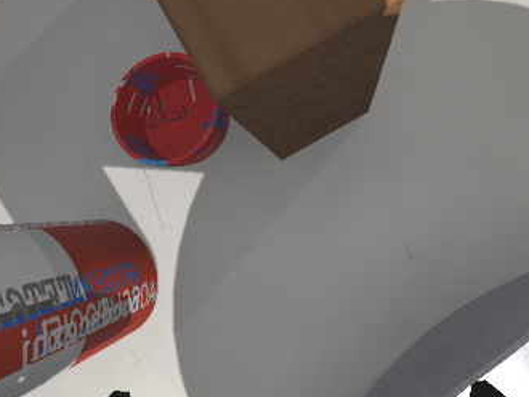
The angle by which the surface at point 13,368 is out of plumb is 0°.
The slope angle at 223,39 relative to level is 0°.
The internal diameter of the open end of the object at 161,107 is 0.04 metres.
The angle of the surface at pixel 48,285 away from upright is 0°.
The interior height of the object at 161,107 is 0.02 metres.
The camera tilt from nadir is 10°.
